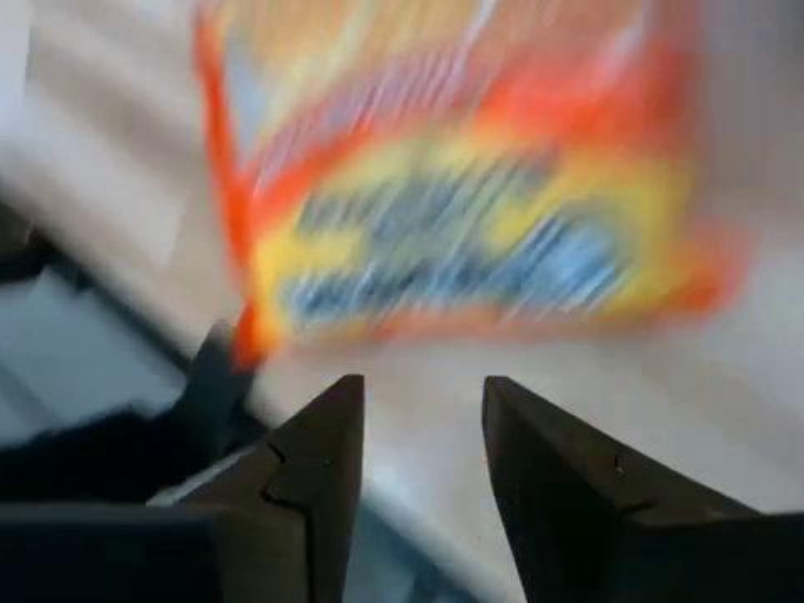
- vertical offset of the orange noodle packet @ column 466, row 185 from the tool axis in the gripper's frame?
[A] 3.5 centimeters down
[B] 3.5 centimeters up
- [B] 3.5 centimeters up
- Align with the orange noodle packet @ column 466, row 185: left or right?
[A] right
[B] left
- [A] right
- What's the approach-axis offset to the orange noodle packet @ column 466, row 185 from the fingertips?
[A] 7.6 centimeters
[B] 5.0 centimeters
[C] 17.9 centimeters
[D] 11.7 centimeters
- [B] 5.0 centimeters
